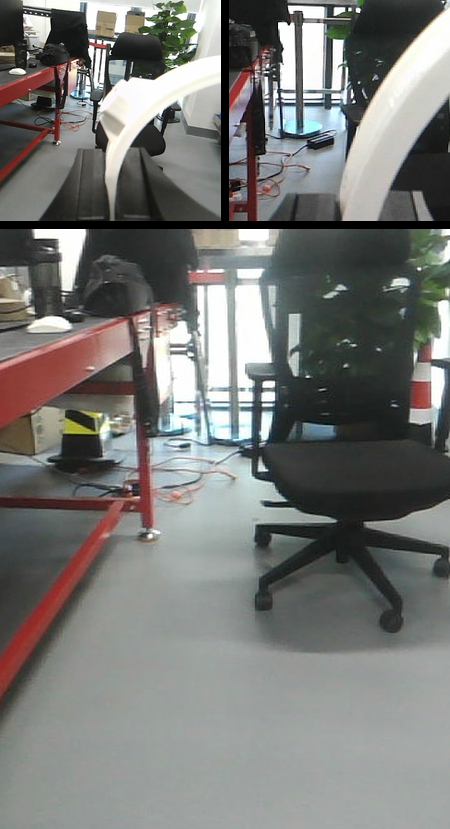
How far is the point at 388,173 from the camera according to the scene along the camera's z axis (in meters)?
0.08

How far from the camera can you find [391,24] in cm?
187.3

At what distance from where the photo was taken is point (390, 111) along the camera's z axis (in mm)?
81

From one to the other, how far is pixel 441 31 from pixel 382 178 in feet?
0.09

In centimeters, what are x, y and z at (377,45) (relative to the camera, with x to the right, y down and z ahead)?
(15.4, -26.6, 187.7)

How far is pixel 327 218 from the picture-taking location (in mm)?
95

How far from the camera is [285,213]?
0.10 meters

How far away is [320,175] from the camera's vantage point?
101.91 inches

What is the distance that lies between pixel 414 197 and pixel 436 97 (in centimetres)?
3.2

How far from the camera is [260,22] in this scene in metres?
2.16

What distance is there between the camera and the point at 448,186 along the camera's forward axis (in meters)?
1.67

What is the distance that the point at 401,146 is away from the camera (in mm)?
80

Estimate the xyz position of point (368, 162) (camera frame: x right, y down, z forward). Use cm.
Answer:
(0.5, 0.9, 8.2)

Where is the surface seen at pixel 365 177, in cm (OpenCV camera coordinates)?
(0.5, 1.2, 8.2)
